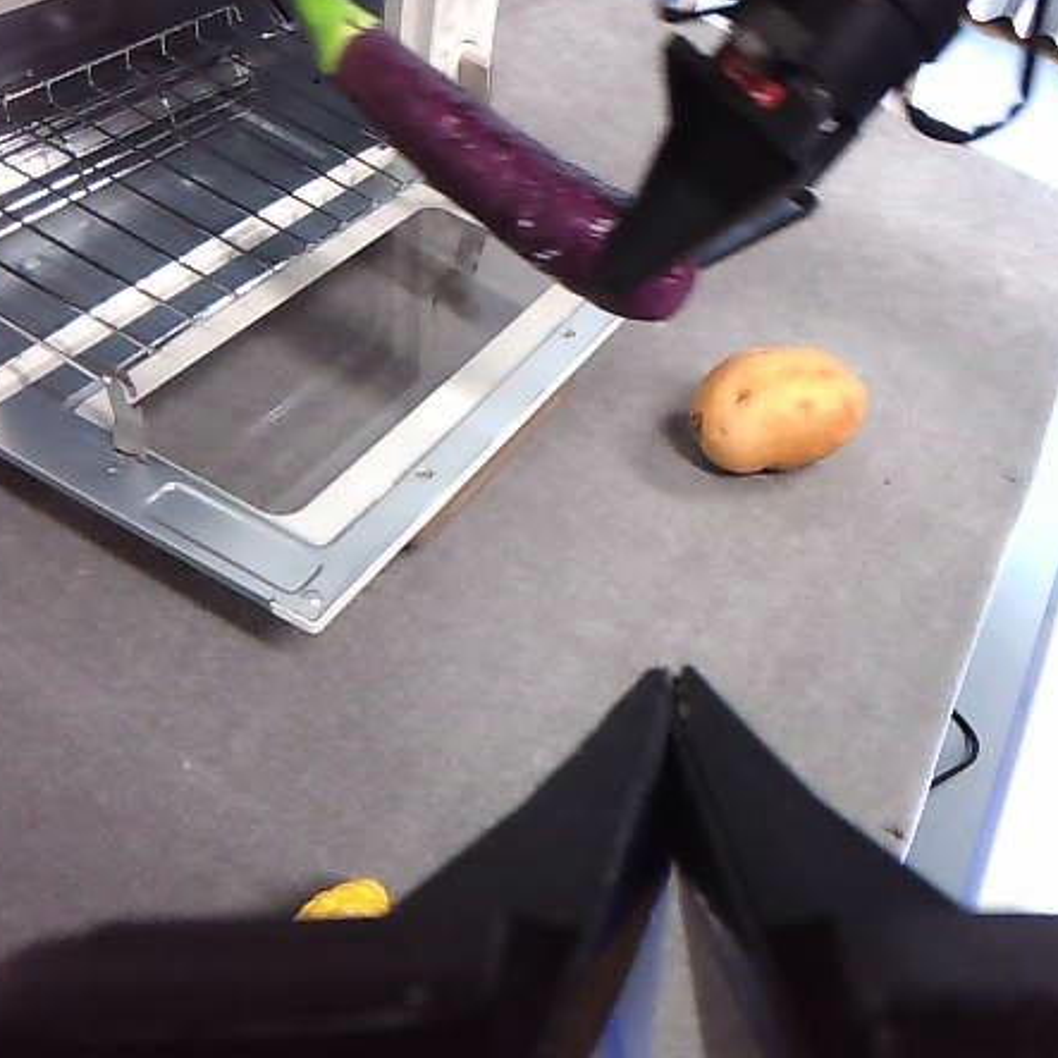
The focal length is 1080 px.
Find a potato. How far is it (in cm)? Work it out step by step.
Pixel: (777, 407)
Edge pixels: (691, 409), (865, 409)
Size in the image = 865 - 691 = 174 px
Physical size: about 8.9 cm
Depth = focal length * physical size / size in the image = 1080 * 8.9 / 174 = 55.2 cm
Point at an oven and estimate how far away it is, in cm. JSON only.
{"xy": [187, 299], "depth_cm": 48.5}
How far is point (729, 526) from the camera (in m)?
0.533
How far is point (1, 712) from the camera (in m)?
0.385
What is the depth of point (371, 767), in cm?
40.5
